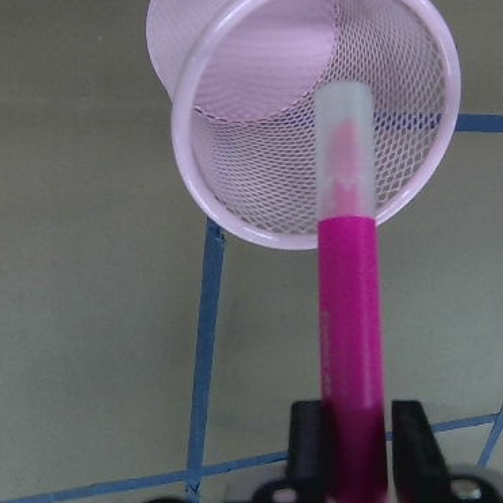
For a straight-on approach to the pink pen near (352, 338), shift the end effector 0.1 inches left and 1.1 inches up.
